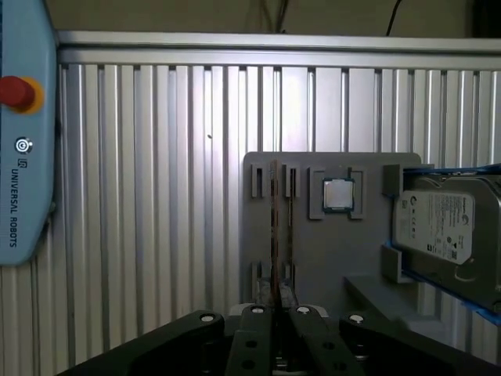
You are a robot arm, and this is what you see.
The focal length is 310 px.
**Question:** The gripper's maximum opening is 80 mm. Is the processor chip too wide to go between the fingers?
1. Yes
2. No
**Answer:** 2

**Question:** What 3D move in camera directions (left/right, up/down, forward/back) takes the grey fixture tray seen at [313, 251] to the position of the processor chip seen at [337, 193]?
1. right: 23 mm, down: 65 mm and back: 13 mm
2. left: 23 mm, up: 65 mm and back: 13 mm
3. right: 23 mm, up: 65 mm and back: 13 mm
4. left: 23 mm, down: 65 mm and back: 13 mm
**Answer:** 3

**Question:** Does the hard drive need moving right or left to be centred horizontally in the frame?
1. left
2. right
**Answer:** 1

